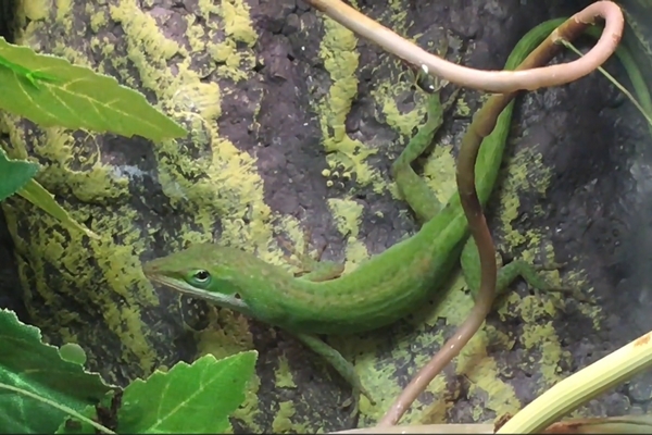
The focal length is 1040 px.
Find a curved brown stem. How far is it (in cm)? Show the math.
Pixel: (479, 222)
Opposite edges: (391, 424), (593, 3)
Size in pixels = √((593 − 391)² + (424 − 3)²) = 467 px
True size ≈ 7.6 cm
Depth = focal length × true size ÷ size in pixels = 1040 × 7.6 ÷ 467 = 16.9 cm
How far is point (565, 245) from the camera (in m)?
0.186
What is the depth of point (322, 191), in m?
0.192
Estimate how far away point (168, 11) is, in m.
0.184
